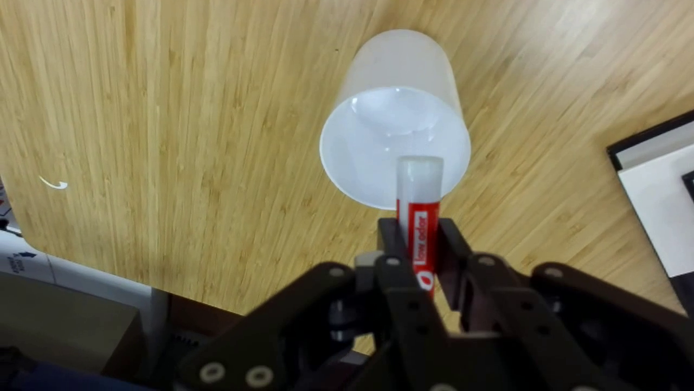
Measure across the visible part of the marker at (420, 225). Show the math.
Real size ≈ 1.5 cm
Opposite edges: (399, 224), (437, 226)
Size in pixels = √((437 - 399)² + (226 - 224)²) = 38 px
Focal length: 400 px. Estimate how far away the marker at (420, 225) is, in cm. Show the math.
Depth = focal length × real size / size in pixels = 400 × 1.5 / 38 = 15.8 cm
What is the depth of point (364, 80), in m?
0.191
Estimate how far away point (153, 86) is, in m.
0.288
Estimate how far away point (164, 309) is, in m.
0.752
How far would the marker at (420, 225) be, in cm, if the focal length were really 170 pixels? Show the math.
Depth = focal length × real size / size in pixels = 170 × 1.5 / 38 = 6.7 cm
